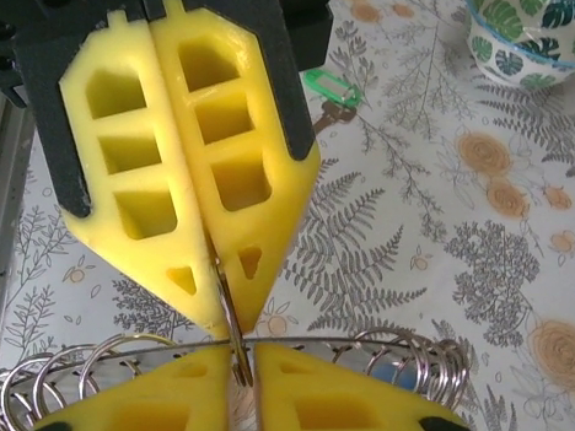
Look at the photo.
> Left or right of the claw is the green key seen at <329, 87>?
right
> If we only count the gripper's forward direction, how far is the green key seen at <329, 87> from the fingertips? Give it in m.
0.302 meters
